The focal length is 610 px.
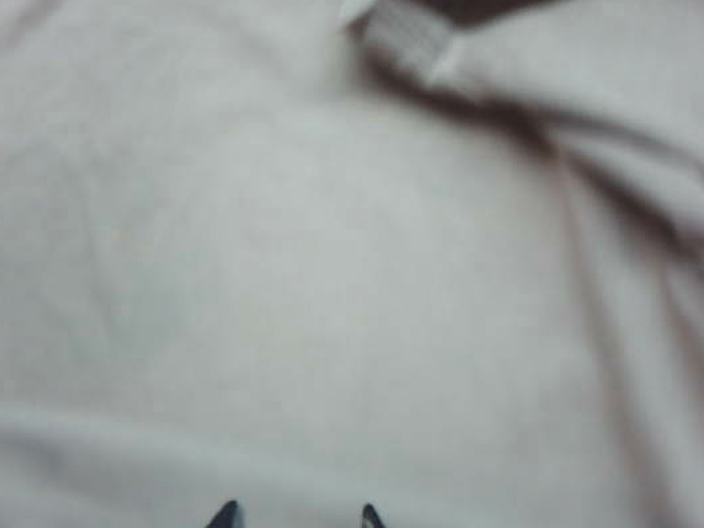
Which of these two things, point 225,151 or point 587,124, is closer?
point 587,124

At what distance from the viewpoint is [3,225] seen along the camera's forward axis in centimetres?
28.7

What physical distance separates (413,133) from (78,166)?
15.6cm

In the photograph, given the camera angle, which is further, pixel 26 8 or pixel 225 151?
pixel 26 8

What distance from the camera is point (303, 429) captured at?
213mm

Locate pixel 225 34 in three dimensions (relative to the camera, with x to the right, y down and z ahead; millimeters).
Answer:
(-51, -92, 246)

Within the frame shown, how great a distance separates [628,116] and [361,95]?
0.288 feet

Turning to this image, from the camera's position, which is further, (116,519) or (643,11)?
(116,519)

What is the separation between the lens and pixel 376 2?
0.630ft

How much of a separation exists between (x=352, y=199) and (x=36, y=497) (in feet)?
0.631

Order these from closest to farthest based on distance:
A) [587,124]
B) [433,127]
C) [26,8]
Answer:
[587,124], [433,127], [26,8]

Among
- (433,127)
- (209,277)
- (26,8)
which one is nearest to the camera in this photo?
(433,127)

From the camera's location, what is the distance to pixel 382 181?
207mm

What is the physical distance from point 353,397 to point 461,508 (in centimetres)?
4.9

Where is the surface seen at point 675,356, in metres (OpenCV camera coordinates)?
(0.089, 0.025, 0.167)

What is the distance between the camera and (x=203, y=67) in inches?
9.76

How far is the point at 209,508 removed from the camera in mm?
225

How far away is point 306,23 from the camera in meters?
0.230

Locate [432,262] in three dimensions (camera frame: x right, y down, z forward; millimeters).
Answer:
(26, 0, 197)

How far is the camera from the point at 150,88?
10.15 inches

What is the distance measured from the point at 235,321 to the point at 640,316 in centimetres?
14.0

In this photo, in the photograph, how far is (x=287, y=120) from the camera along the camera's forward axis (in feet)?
0.743

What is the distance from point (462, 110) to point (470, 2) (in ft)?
0.112
